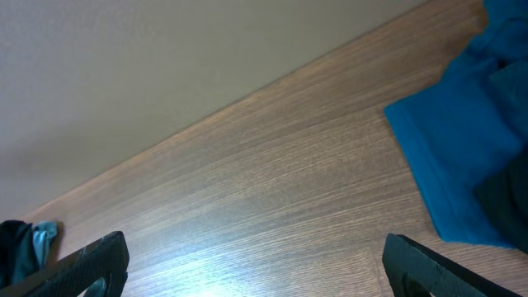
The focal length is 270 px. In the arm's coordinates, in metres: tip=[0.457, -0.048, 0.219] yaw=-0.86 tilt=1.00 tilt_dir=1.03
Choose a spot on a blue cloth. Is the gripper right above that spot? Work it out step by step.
Blue cloth: pixel (462, 148)
Going straight down, the gripper lands at: (359, 277)
Error right in the image: about 0.123 m
Error up in the image: about 0.117 m
Image right, in the arm's axes = (cos(yaw), sin(yaw)) = (cos(-0.86), sin(-0.86)) = (0.652, -0.758)
Image up, in the arm's axes = (-sin(yaw), cos(yaw)) = (0.758, 0.652)
Move = error right * image right + error up * image up = 0.123 * (0.652, -0.758) + 0.117 * (0.758, 0.652) = (0.169, -0.017) m
Goal = tip + move = (0.457, -0.048) + (0.169, -0.017) = (0.626, -0.065) m
Distance to move = sqrt(0.169^2 + (-0.017)^2) = 0.170 m
Lined up (within 0.02 m)? 0.170 >= 0.02, so no
